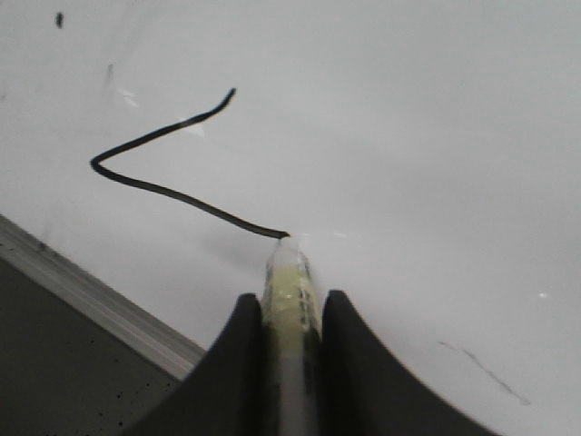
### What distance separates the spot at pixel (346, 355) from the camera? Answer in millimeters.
84 millimeters

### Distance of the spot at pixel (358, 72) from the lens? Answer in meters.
0.159 meters

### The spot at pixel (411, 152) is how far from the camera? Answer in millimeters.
157 millimeters

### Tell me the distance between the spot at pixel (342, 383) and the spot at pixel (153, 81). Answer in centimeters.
14.8 centimeters

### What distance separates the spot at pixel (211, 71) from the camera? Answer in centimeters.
17.6 centimeters

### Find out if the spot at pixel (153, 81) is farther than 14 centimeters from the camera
yep

